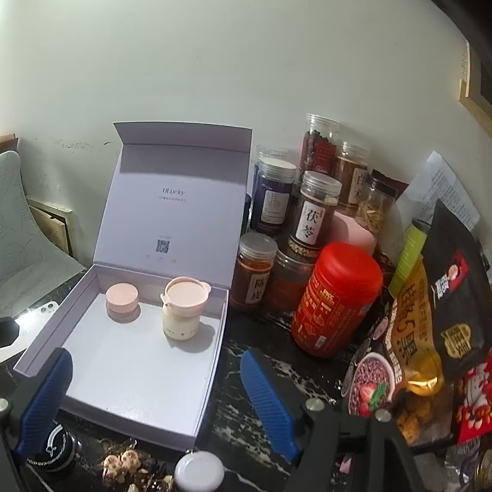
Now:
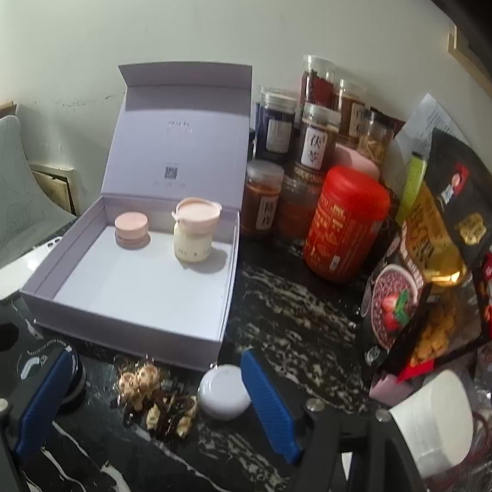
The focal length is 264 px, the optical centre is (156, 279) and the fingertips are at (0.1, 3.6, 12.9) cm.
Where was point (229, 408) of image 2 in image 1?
[202, 488]
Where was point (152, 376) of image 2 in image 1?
[132, 461]
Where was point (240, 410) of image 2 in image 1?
[211, 489]
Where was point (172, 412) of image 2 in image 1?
[149, 490]
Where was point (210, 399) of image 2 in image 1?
[185, 479]
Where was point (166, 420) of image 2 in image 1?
out of view
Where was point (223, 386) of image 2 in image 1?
[197, 469]
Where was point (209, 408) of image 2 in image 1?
[184, 486]
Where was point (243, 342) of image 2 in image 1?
[221, 424]
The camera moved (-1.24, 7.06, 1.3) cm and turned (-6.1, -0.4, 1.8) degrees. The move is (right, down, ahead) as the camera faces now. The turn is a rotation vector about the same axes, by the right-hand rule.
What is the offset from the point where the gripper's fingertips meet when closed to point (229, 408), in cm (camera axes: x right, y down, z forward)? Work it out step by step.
Same point in image 1: (202, 488)
Lens distortion: too large to triangulate
Depth ≈ 19.8 cm
Right of the camera ≈ 6.2 cm
Down from the camera ≈ 10.9 cm
From the fingertips = (right, down, depth) - fingertips = (6.2, 10.9, 19.8) - (0.1, 3.6, 12.9) = (6.1, 7.3, 6.9) cm
Would the fingertips close on that exact spot? no
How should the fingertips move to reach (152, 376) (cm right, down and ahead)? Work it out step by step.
Same point in image 1: (132, 461)
Lens distortion: too large to triangulate
Depth ≈ 21.6 cm
Right of the camera ≈ -0.4 cm
Down from the camera ≈ 8.3 cm
From the fingertips = (right, down, depth) - fingertips = (-0.4, 8.3, 21.6) - (0.1, 3.6, 12.9) = (-0.5, 4.7, 8.7) cm
Would the fingertips close on that exact spot? no
